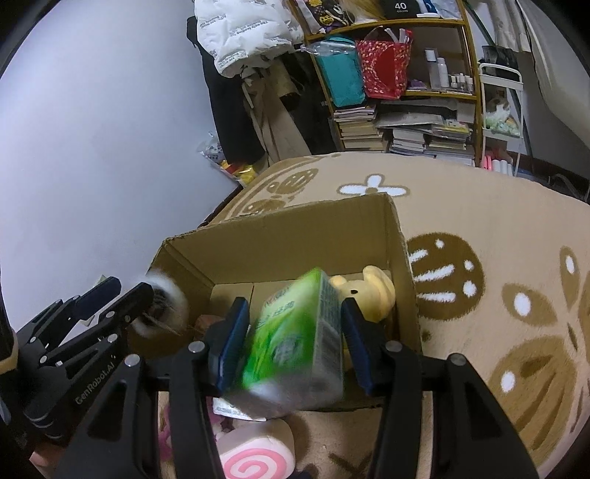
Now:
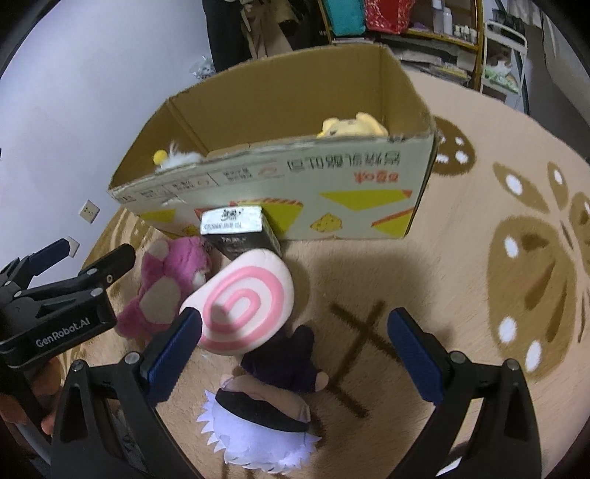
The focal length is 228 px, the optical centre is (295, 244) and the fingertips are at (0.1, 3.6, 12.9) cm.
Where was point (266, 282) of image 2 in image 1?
[272, 457]
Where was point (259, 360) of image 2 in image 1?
out of view
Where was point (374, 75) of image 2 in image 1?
[378, 225]
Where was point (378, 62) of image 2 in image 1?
[381, 212]
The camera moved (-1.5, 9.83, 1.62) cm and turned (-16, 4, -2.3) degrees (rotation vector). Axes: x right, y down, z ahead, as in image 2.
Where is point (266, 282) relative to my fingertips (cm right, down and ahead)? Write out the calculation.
Same point in image 1: (272, 457)
Lens distortion: too large to triangulate
Depth ≈ 13.4 cm
Right of the camera = (x − centre x) × depth / focal length = (266 − 295) × 13.4 / 228 = -1.7 cm
Down from the camera = (y − centre y) × depth / focal length = (282 − 244) × 13.4 / 228 = 2.2 cm
Offset = (right, down, depth) − fingertips = (-1.7, 2.2, 13.4) − (0.1, 3.6, 12.9) = (-1.8, -1.4, 0.5) cm
Is that point where the fingertips would close? maybe
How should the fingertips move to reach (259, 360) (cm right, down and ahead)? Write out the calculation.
Same point in image 1: out of view, so can't triangulate
Depth ≈ 13.6 cm
Right of the camera ≈ -2.4 cm
Down from the camera ≈ 7.6 cm
Offset = (right, down, depth) − fingertips = (-2.4, 7.6, 13.6) − (0.1, 3.6, 12.9) = (-2.5, 4.0, 0.7) cm
Is that point where the fingertips would close? no
